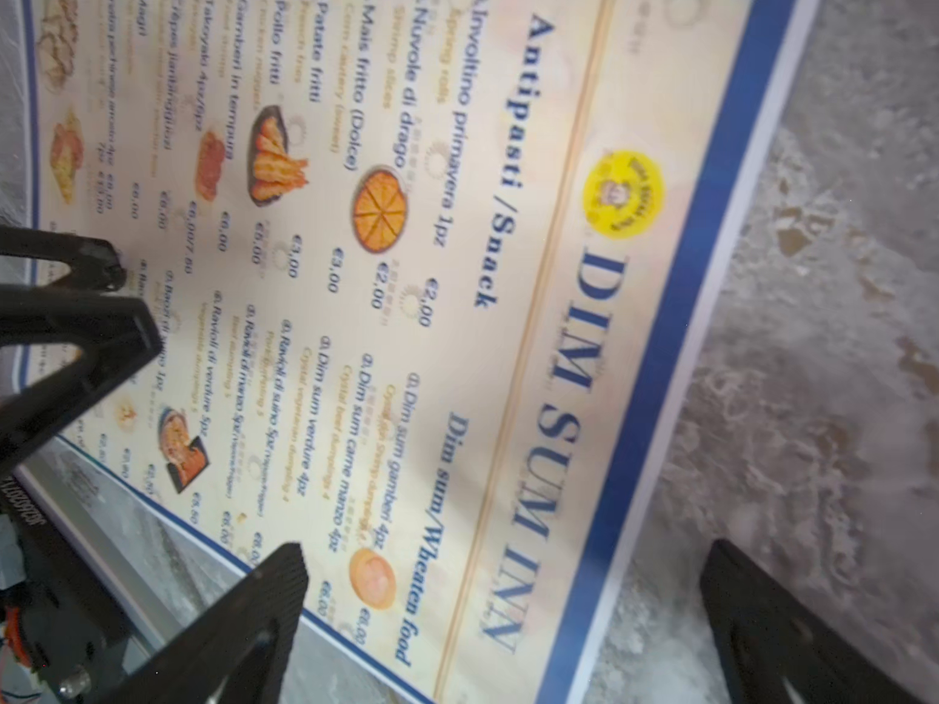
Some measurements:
**Question:** How far to go forward till I'm level with the pale menu at pixel (414, 190)?
**Answer:** 0.06 meters

**Question:** Report the horizontal and vertical correction that brings the gripper in line with the pale menu at pixel (414, 190).
**Answer:** 0.03 meters to the left; 0.07 meters up

